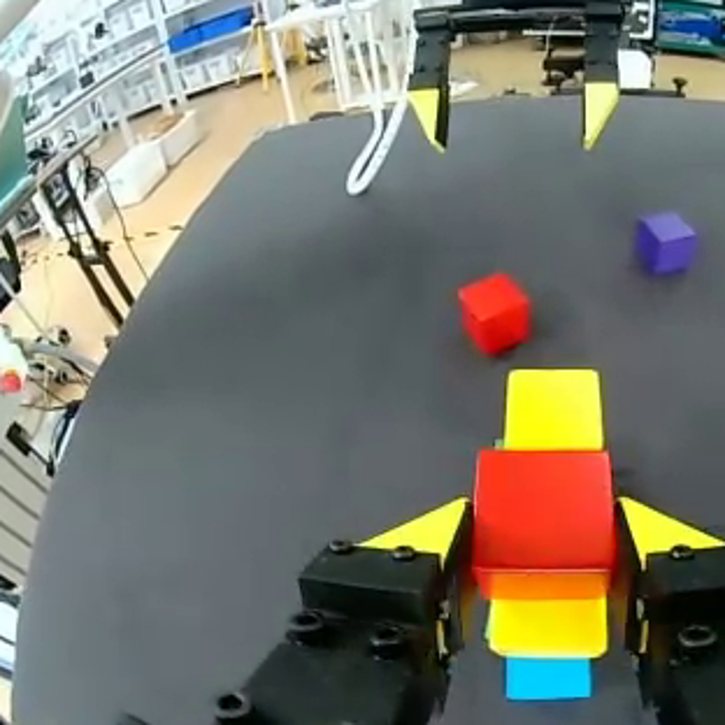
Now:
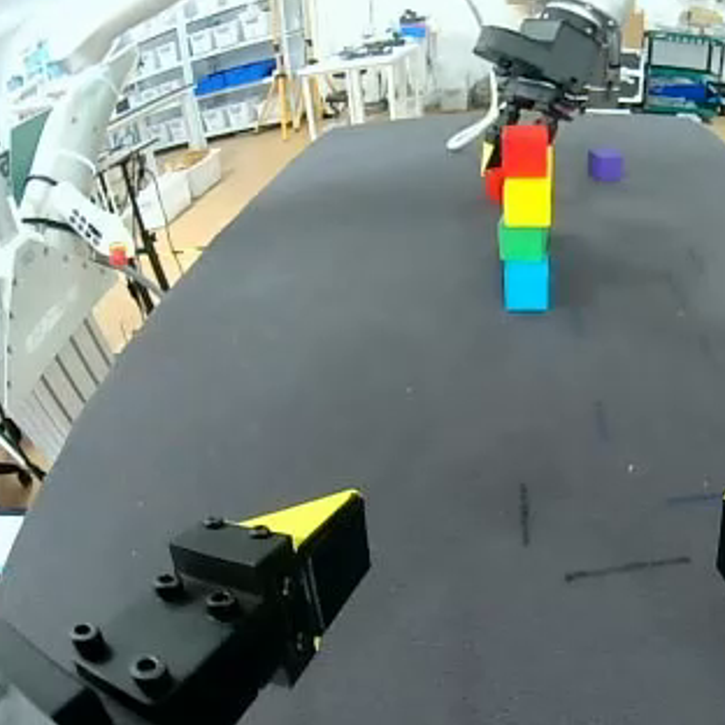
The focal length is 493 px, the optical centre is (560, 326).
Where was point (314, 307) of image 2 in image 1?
[207, 635]
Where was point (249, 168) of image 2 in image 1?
[227, 129]
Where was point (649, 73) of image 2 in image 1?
[660, 7]
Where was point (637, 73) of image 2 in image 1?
[647, 7]
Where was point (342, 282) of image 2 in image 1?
[236, 576]
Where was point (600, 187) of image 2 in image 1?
[656, 292]
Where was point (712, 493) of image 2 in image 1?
out of view
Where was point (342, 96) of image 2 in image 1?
[323, 42]
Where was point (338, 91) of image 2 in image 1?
[319, 37]
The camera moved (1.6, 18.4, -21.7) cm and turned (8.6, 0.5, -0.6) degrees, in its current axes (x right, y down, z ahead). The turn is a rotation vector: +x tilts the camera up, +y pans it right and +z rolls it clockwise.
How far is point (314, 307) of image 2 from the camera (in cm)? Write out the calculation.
Match in image 1: (207, 635)
Lens distortion: too large to triangulate
Depth ≈ 34.7 cm
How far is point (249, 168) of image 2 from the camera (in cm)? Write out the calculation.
Match in image 1: (227, 129)
Lens distortion: too large to triangulate
Depth ≈ 296.2 cm
